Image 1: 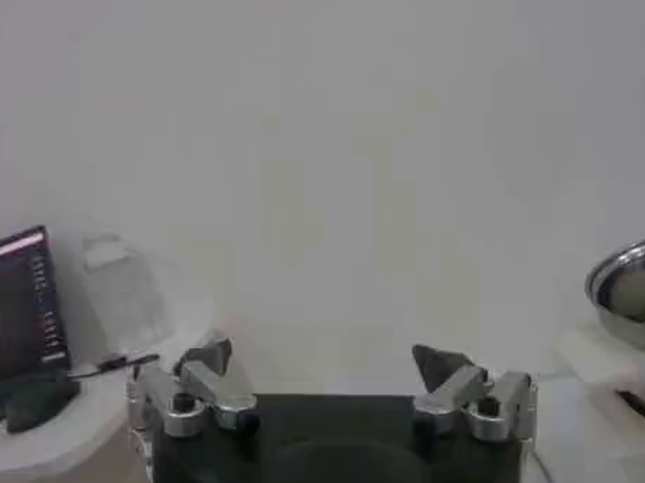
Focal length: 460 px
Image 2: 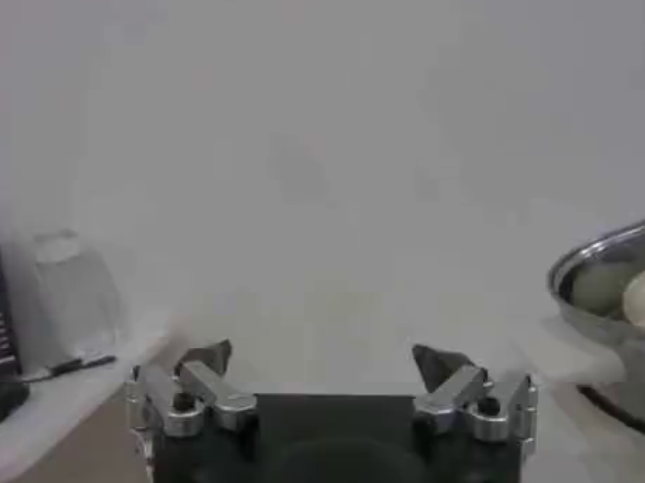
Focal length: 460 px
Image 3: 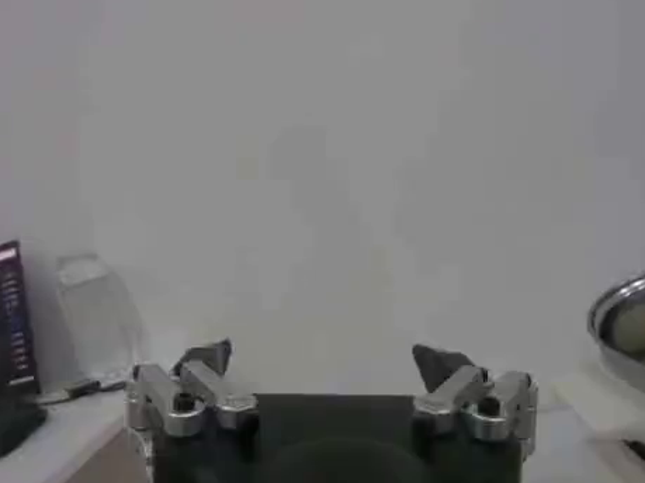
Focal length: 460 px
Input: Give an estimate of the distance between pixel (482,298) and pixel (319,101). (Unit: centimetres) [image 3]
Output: 35.9
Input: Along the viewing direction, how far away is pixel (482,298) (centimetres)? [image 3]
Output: 65.8
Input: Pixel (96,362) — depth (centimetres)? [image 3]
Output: 71.6
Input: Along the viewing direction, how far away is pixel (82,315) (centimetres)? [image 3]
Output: 69.9
